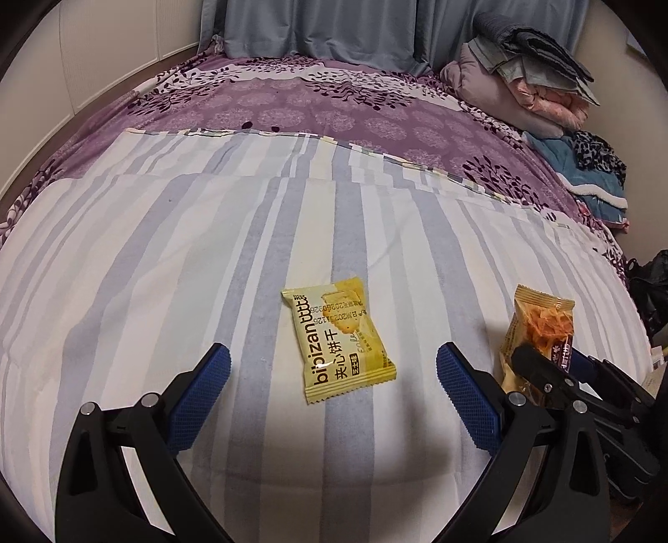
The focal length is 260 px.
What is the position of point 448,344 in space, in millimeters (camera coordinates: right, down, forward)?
(52, 31, 103)

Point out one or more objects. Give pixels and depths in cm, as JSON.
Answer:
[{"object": "yellow biscuit packet", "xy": [338, 338], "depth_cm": 14.0}]

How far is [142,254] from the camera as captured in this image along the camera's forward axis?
0.171 m

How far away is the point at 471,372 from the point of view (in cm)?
8.2

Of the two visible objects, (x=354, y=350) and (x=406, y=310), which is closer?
(x=354, y=350)

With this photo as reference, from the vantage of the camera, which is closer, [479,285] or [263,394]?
[263,394]

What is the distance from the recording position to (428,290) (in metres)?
0.184

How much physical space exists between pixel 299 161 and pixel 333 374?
0.316 m

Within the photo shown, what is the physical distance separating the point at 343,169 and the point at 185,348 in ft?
0.975

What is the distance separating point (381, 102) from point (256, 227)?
608 mm

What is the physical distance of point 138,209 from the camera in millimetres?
206

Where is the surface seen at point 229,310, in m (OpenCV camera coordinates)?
(-0.065, 0.023, 0.155)

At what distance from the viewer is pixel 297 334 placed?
0.475 feet

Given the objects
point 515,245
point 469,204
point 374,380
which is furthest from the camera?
point 469,204

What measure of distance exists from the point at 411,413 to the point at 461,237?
6.95 inches

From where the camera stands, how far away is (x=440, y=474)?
106 millimetres

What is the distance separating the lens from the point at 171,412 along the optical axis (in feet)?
0.201

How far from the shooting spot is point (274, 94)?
0.523m
